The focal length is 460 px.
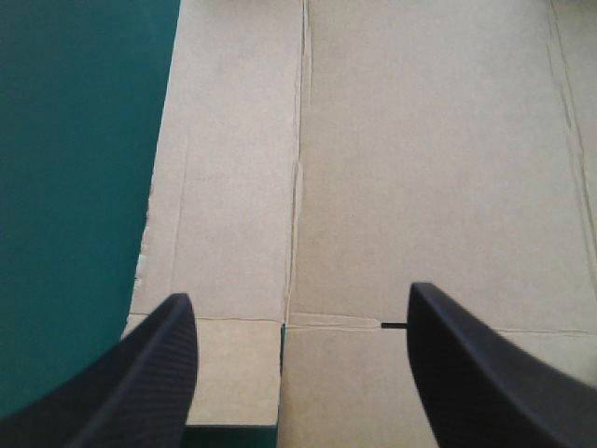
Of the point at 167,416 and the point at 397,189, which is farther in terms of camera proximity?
the point at 397,189

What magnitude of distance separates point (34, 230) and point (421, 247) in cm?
28.8

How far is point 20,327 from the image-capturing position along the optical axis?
32.1 cm

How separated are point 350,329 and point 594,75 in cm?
25.7

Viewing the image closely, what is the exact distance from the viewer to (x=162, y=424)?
0.309ft

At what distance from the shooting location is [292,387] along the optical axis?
27.1 cm

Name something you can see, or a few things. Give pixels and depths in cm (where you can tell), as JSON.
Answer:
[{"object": "cover", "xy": [224, 187]}, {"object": "board", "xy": [420, 168], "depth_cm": 32.6}]

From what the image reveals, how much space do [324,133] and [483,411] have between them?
0.956 feet

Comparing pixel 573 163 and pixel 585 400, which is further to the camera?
pixel 573 163

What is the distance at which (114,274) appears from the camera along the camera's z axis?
12.96 inches

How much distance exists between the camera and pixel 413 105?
1.156ft

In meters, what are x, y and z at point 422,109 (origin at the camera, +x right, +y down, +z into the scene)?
(0.096, -0.069, 0.349)

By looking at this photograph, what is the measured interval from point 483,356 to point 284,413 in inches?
8.29

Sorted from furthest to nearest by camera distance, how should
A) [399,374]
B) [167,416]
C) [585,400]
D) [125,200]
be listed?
1. [125,200]
2. [399,374]
3. [167,416]
4. [585,400]

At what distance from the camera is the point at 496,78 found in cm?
35.0

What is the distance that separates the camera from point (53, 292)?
33.0 centimetres

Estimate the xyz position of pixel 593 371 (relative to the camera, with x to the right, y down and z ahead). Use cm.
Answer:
(16.0, 9.2, 25.0)

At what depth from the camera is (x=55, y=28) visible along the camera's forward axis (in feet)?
1.560
